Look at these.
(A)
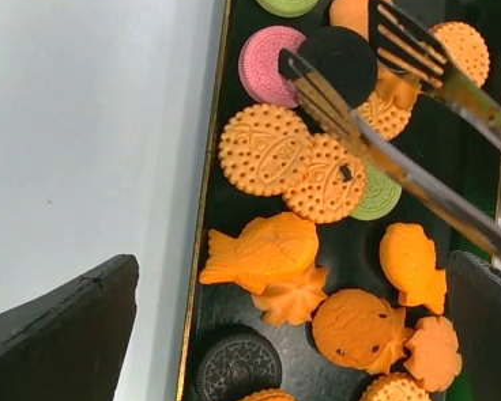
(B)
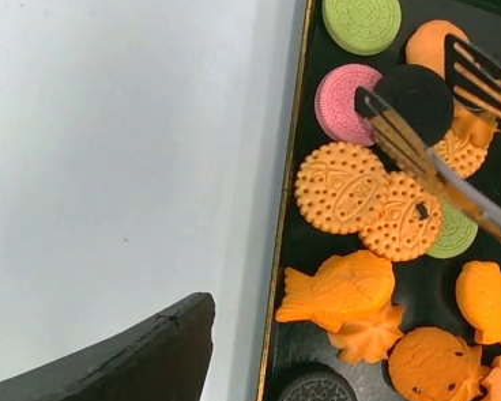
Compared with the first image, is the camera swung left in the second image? yes
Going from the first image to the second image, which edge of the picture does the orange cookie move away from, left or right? left
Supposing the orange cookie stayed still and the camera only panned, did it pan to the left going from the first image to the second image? yes
